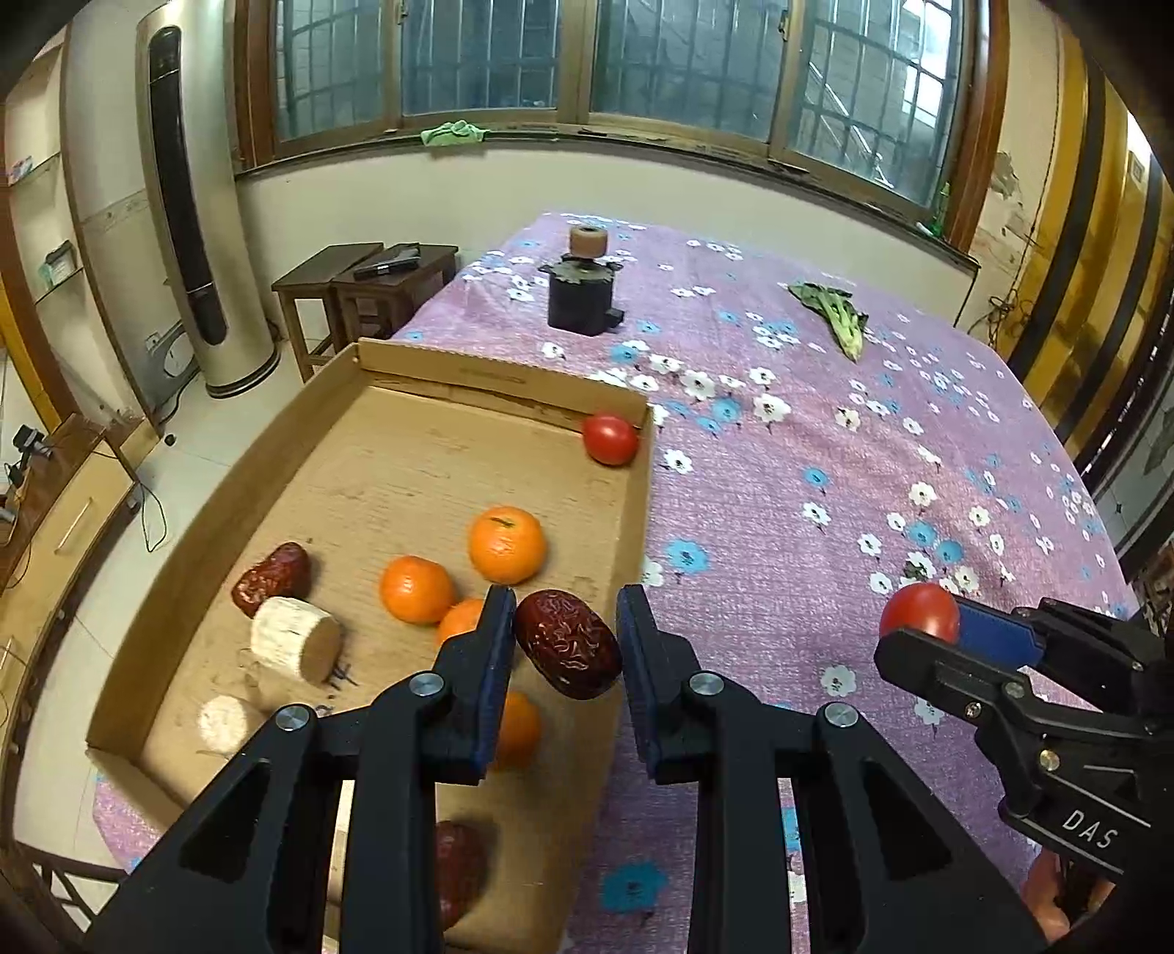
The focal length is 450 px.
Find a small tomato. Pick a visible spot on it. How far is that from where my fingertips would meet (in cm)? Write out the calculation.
Where the fingertips would meet: pixel (563, 599), depth ≈ 13.1 cm
Small tomato: pixel (611, 439), depth ≈ 25.9 cm
Ahead = object depth - fingertip depth = 25.9 - 13.1 = 12.8 cm
Right of the fingertips ≈ 2.7 cm
Down from the fingertips ≈ -5.9 cm
Total distance = √(ahead² + right² + down²) = √(12.8² + 2.7² + (-5.9)²) = 14.4 cm
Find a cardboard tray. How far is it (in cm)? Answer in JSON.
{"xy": [412, 371], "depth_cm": 28.5}
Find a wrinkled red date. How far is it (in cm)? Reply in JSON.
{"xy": [569, 654], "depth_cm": 10.3}
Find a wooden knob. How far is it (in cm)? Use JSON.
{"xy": [588, 242], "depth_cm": 34.2}
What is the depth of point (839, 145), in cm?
97.6
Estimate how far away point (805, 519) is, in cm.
25.8
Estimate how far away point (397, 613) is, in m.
0.172
